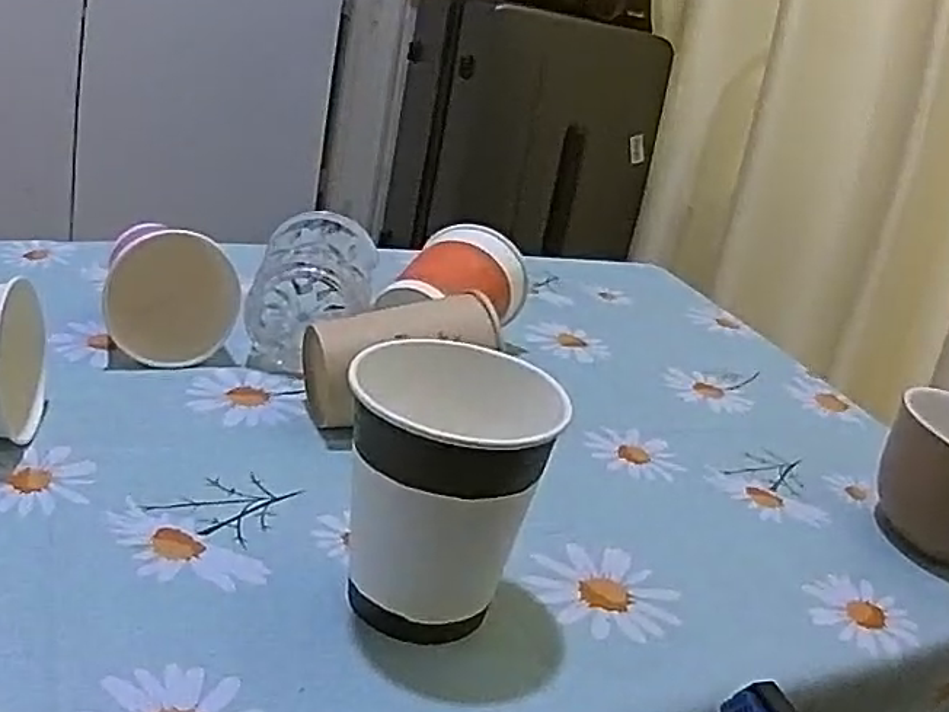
Can you estimate how wide the black-banded white paper cup at (434,552) actually is? Measure in cm. Leave out the unit.
6
Measure longest side of the black-banded white paper cup at (434,552). Measure in cm. Leave out the unit.
11
Estimate how far the brown paper cup at (459,316) lies from the black-banded white paper cup at (434,552) in the physical scene. Measure in cm. Leave out the unit.
18
